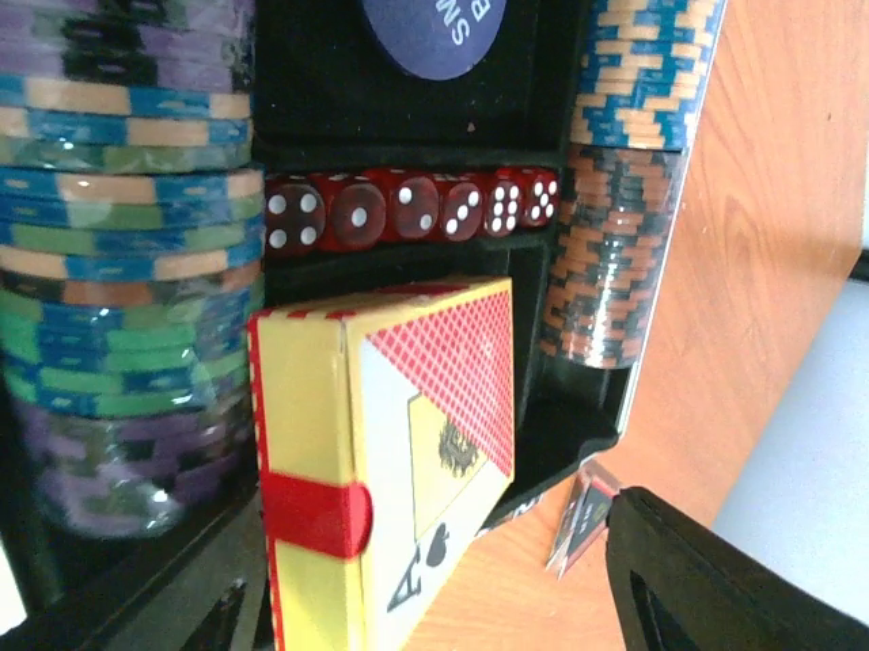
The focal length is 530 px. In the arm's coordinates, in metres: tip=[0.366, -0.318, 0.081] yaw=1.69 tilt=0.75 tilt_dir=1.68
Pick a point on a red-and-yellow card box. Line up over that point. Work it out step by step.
Red-and-yellow card box: pixel (384, 387)
Spot straight below the gripper: (421, 508)
Offset right in the image ≈ -0.005 m
Offset up in the image ≈ 0.027 m
Image right, in the arm's axes = (cos(yaw), sin(yaw)) = (cos(1.69), sin(1.69)) = (-0.119, 0.993)
Image up, in the arm's axes = (-sin(yaw), cos(yaw)) = (-0.993, -0.119)
Move = offset right * image right + offset up * image up = -0.005 * (-0.119, 0.993) + 0.027 * (-0.993, -0.119) = (-0.026, -0.008) m
Goal = tip + move = (0.366, -0.318) + (-0.026, -0.008) = (0.340, -0.326) m
Length of the move = sqrt((-0.026)^2 + (-0.008)^2) = 0.027 m
Lined up before the move (within 0.02 m)? 0.027 >= 0.02, so no
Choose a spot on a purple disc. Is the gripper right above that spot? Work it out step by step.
Purple disc: pixel (436, 40)
Spot straight below the gripper: (421, 508)
Offset right in the image ≈ 0.053 m
Offset up in the image ≈ 0.081 m
Image right, in the arm's axes = (cos(yaw), sin(yaw)) = (cos(1.69), sin(1.69)) = (-0.119, 0.993)
Image up, in the arm's axes = (-sin(yaw), cos(yaw)) = (-0.993, -0.119)
Move = offset right * image right + offset up * image up = 0.053 * (-0.119, 0.993) + 0.081 * (-0.993, -0.119) = (-0.087, 0.043) m
Goal = tip + move = (0.366, -0.318) + (-0.087, 0.043) = (0.279, -0.275) m
Length of the move = sqrt((-0.087)^2 + 0.043^2) = 0.097 m
Lined up (within 0.02 m)? 0.097 >= 0.02, so no
